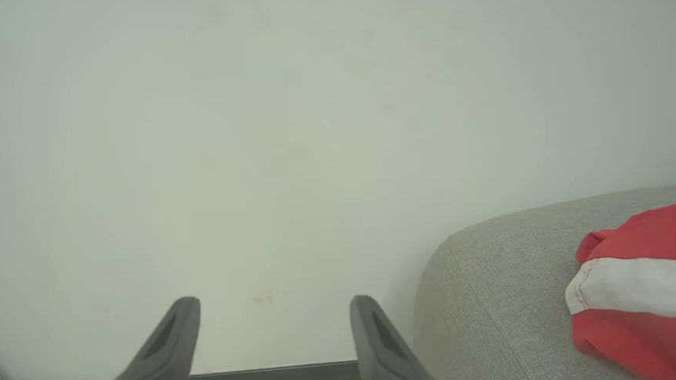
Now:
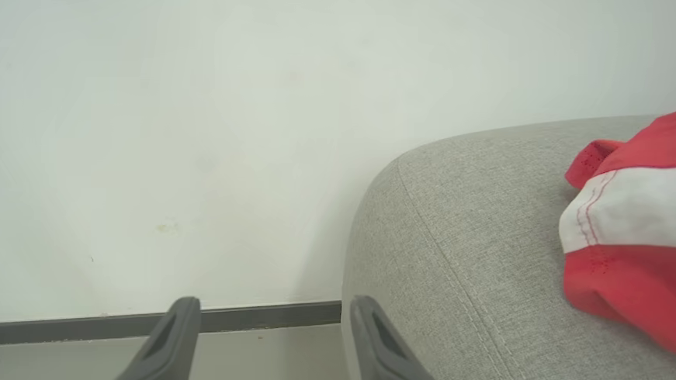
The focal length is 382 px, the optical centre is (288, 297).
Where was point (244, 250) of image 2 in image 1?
[324, 314]
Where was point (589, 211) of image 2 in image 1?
[580, 287]
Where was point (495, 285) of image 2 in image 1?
[527, 338]
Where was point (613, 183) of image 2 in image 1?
[595, 267]
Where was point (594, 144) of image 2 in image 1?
[591, 234]
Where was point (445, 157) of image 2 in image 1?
[487, 239]
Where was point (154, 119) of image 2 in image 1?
[257, 221]
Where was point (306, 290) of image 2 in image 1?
hidden
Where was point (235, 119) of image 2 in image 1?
[318, 217]
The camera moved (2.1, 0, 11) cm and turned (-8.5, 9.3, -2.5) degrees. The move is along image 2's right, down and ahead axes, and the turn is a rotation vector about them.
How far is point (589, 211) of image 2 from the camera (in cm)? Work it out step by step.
Same point in image 1: (580, 287)
Lens distortion: too large to triangulate
Depth by eye: about 16.4 cm
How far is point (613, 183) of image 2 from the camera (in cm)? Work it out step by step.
Same point in image 1: (595, 267)
Lens distortion: too large to triangulate
Depth by eye: about 16.0 cm
